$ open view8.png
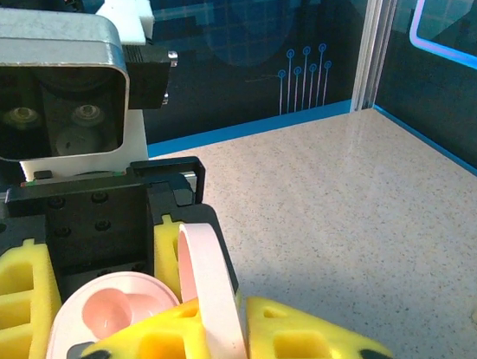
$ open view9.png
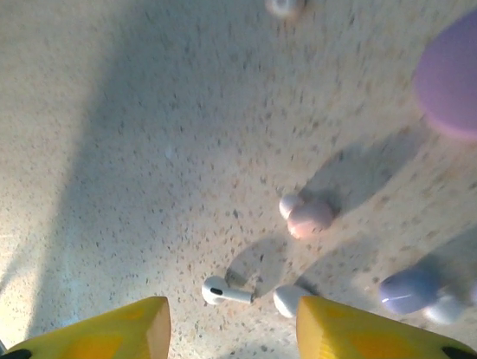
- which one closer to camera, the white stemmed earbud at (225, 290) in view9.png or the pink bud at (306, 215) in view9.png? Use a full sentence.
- In the comparison between the white stemmed earbud at (225, 290) in view9.png and the pink bud at (306, 215) in view9.png, the closer to the camera is the pink bud.
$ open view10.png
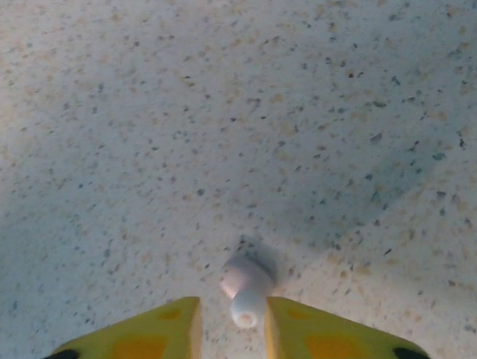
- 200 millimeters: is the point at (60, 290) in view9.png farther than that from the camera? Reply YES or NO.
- YES
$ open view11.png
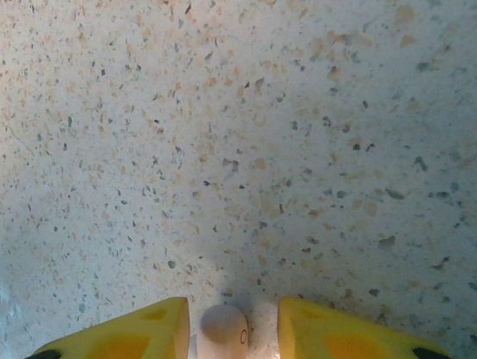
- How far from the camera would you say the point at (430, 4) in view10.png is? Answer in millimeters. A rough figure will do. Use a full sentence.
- Relative to the camera, the point at (430, 4) in view10.png sits at a depth of 112 millimeters.
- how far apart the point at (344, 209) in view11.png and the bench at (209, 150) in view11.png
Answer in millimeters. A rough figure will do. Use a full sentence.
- The point at (344, 209) in view11.png and the bench at (209, 150) in view11.png sit about 45 millimeters from each other.
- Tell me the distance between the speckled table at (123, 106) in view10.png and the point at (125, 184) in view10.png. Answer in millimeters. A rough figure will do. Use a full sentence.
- The 3D distance between the speckled table at (123, 106) in view10.png and the point at (125, 184) in view10.png comes to 38 millimeters.
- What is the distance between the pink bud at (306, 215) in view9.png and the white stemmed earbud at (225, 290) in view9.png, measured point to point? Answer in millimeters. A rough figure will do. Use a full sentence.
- Measured point to point, the pink bud at (306, 215) in view9.png and the white stemmed earbud at (225, 290) in view9.png are 65 millimeters apart.
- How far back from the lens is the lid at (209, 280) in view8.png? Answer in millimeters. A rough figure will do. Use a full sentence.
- The lid at (209, 280) in view8.png sits 78 millimeters from the camera.
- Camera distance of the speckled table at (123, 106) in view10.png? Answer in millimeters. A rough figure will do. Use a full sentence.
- Seen from the camera, the speckled table at (123, 106) in view10.png lies at a depth of 166 millimeters.
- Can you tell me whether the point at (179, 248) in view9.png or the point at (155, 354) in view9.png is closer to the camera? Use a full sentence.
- Comparing the point at (179, 248) in view9.png and the point at (155, 354) in view9.png, the smaller distance from the camera belongs to the point at (155, 354) in view9.png.
